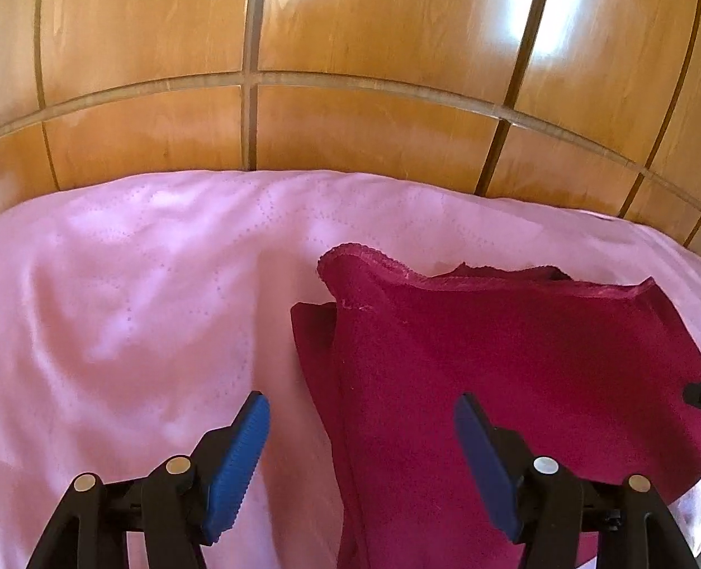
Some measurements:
* **depth reading for the spot at (266, 449):** 198 mm.
* **range to the spot at (247, 520):** 161 mm.
* **camera range to the spot at (534, 118):** 493 mm.
* **the spot at (367, 394) observed depth:** 171 mm.
* **the spot at (152, 436) depth from viewpoint:** 188 mm.
